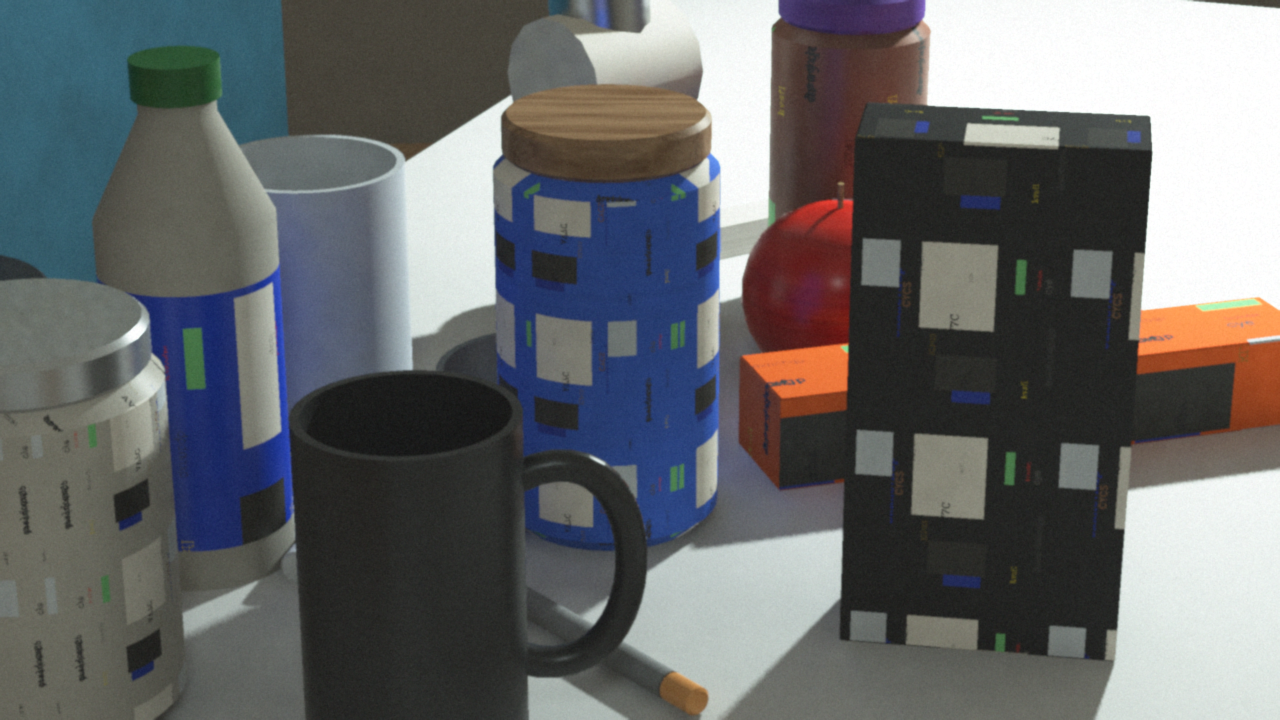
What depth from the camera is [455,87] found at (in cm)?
407.0

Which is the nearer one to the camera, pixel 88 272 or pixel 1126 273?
pixel 1126 273

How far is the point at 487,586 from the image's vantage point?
2.435 feet

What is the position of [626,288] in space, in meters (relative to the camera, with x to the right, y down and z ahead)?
(-0.005, -0.024, 0.870)

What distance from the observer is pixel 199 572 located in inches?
34.70

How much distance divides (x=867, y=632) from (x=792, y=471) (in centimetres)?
12.2

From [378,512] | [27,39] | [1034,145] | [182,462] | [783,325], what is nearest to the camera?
[378,512]

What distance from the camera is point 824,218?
1.031m

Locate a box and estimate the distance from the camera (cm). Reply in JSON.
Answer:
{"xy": [992, 376], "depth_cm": 80.6}

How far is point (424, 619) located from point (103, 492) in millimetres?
103

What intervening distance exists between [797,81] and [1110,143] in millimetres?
319

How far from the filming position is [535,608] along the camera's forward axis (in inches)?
33.66

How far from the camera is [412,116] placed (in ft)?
13.394

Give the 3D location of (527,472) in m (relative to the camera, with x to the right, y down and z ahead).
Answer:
(-0.033, 0.033, 0.755)

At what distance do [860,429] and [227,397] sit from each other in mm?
212

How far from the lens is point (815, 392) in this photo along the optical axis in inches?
37.45

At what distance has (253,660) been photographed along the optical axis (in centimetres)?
83.8

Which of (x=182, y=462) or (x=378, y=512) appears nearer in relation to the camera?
(x=378, y=512)

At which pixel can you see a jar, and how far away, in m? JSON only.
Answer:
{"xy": [611, 299], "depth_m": 0.871}
